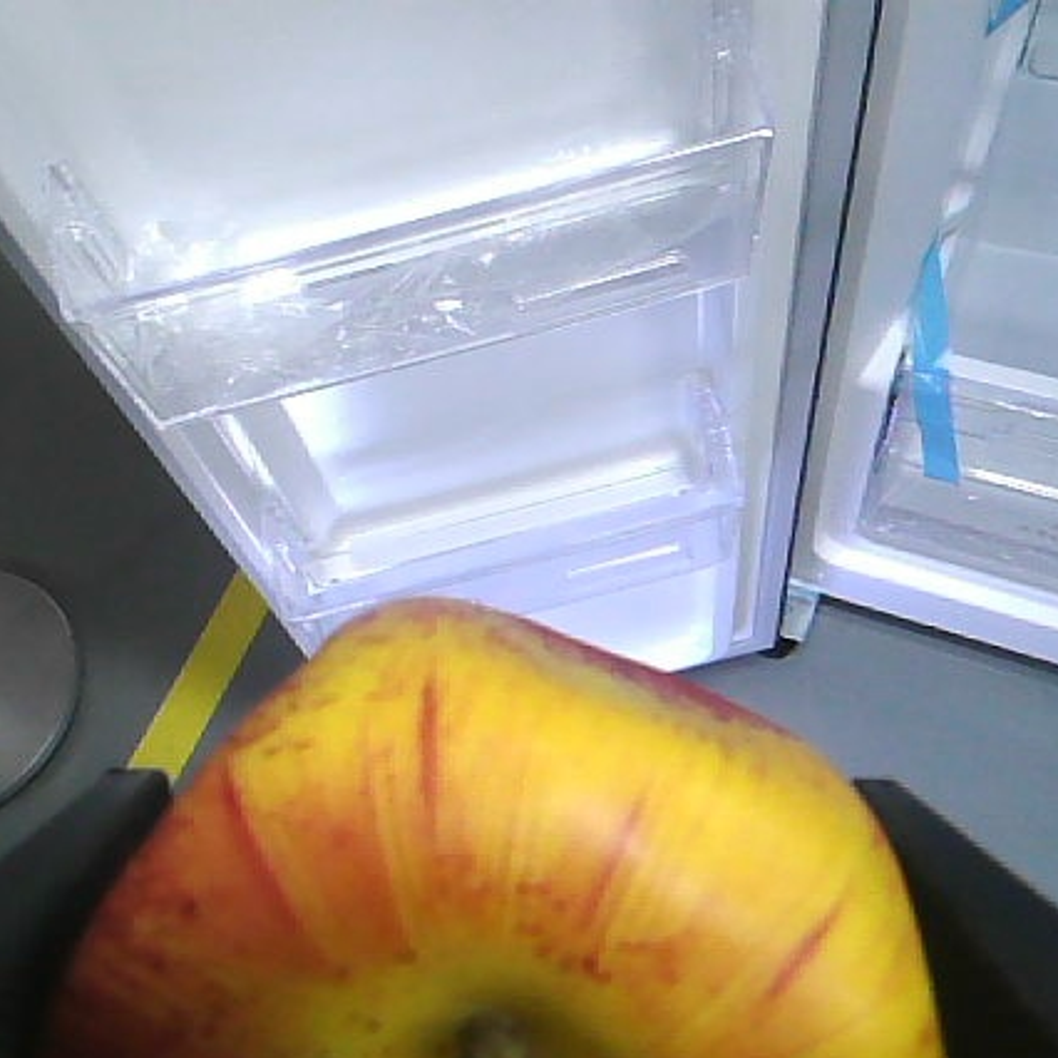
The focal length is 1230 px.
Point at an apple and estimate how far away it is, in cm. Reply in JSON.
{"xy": [500, 870], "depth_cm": 8.5}
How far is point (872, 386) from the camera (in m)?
0.854
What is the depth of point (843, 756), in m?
1.076
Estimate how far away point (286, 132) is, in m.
0.483
